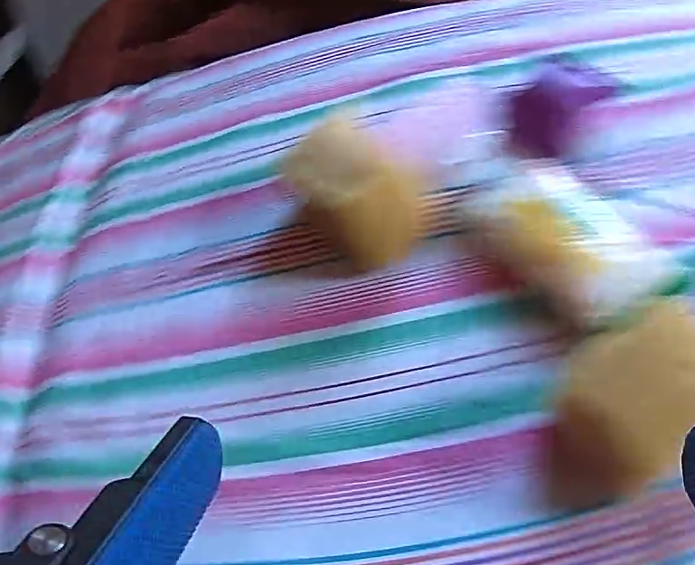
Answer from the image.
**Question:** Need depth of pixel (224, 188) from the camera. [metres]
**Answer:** About 0.348 m.

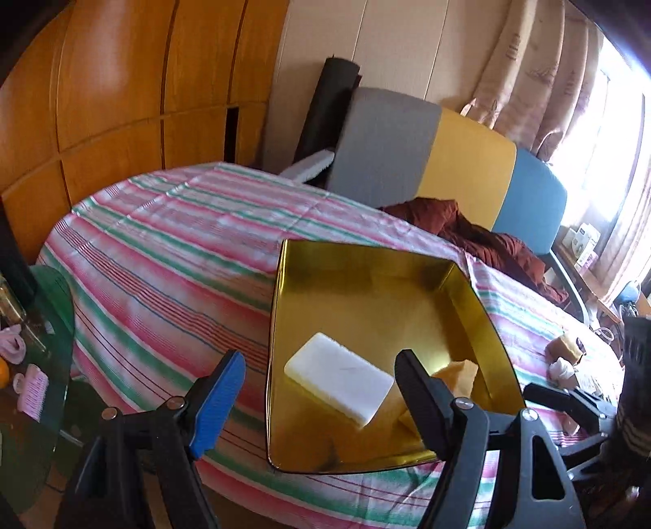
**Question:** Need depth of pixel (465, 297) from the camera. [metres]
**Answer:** About 0.324 m.

